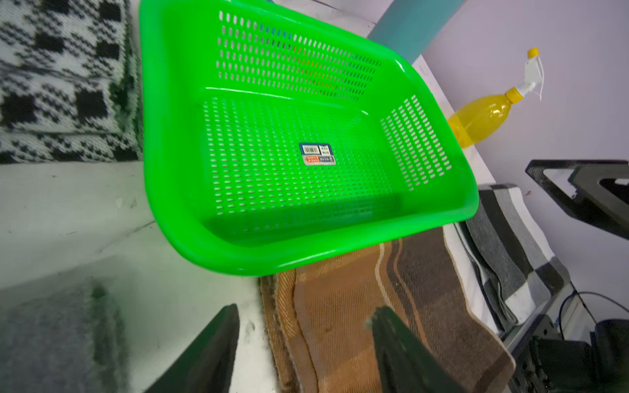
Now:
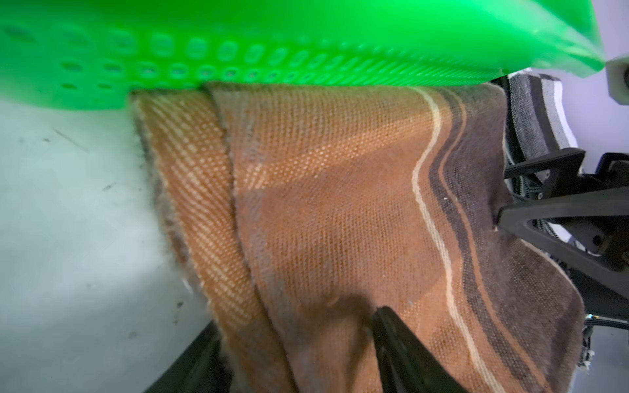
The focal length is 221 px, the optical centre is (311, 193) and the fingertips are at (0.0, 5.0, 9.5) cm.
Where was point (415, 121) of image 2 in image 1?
[369, 248]
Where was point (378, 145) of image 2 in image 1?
[350, 261]
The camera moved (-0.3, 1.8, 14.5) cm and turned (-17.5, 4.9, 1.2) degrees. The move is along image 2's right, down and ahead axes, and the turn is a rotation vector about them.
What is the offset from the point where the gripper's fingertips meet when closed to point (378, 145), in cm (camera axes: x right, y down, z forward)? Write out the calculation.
Same point in image 1: (350, 261)
Lens distortion: small, but non-square pixels can throw off triangulation
Depth ≈ 9.8 cm
Right of the camera = (x − centre x) × depth / focal length = (378 − 311) × 9.8 / 221 = 3.0 cm
Down from the camera = (y − centre y) × depth / focal length = (145 − 193) × 9.8 / 221 = -2.1 cm
From the fingertips = (right, down, depth) − fingertips = (3.0, -2.1, 9.8) − (0.0, 5.0, 9.5) = (3.0, -7.1, 0.3) cm
Is that point where the fingertips would close? no
